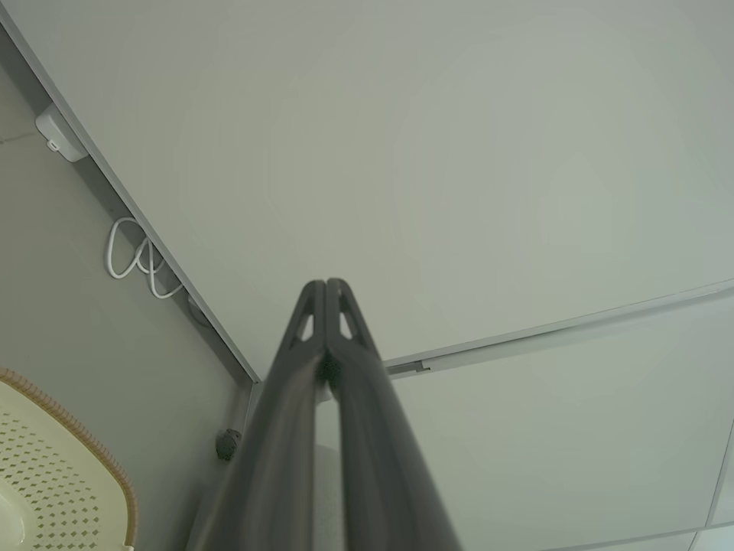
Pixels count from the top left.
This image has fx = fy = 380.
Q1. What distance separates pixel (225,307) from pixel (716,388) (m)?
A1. My estimate is 1.243 m.

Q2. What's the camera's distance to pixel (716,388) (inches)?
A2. Pixel (716,388) sits about 39.3 in away.

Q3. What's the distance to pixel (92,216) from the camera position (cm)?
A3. Looks like 65.9 cm.

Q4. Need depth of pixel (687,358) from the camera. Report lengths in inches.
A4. Close to 36.6 in.

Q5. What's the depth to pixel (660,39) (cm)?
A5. Maybe 56.1 cm.

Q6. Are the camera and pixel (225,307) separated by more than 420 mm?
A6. Yes.

